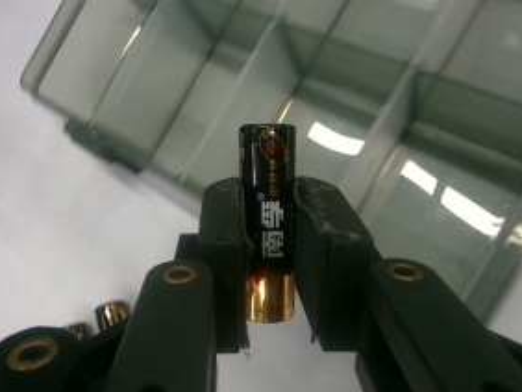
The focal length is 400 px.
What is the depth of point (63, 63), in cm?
18.0
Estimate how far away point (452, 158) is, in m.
0.144
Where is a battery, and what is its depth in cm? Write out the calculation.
Location: (267, 141)
Opposite edges: (267, 124), (267, 322)
Size in pixels = 322 - 124 = 198 px
True size: about 4.6 cm
Distance = focal length * true size / size in pixels = 400 * 4.6 / 198 = 9.3 cm
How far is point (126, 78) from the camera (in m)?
0.159
